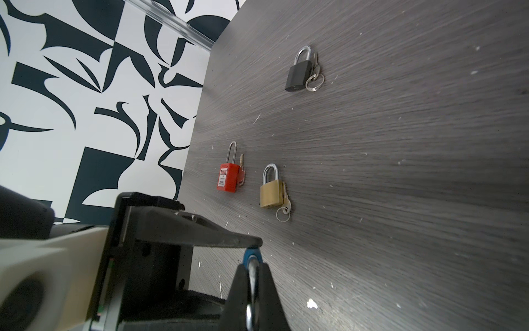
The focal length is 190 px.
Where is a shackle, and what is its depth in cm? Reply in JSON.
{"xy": [270, 166], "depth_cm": 24.4}
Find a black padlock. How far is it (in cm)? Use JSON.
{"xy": [300, 71], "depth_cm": 22.7}
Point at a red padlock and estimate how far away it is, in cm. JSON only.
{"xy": [228, 174], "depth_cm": 31.3}
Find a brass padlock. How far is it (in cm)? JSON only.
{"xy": [272, 189], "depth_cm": 22.3}
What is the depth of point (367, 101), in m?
0.161
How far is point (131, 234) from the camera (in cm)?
12.2
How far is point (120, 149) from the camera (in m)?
0.625
